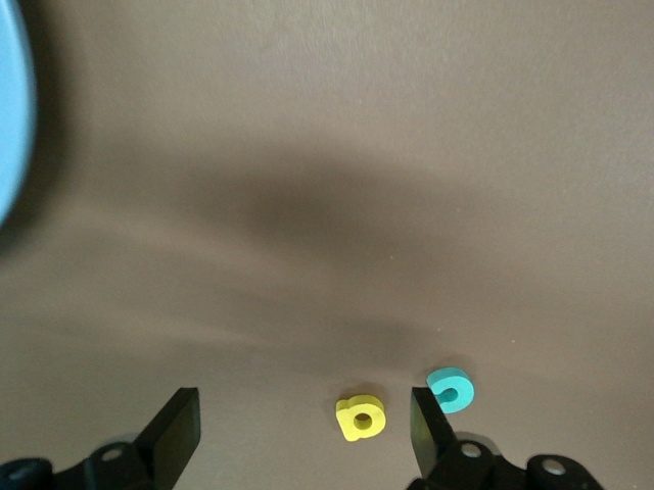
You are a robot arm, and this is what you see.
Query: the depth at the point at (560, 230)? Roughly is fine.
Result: 19 cm.
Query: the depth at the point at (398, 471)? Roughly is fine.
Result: 24 cm.
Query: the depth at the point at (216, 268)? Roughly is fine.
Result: 19 cm.
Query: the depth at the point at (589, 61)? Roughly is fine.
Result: 16 cm.
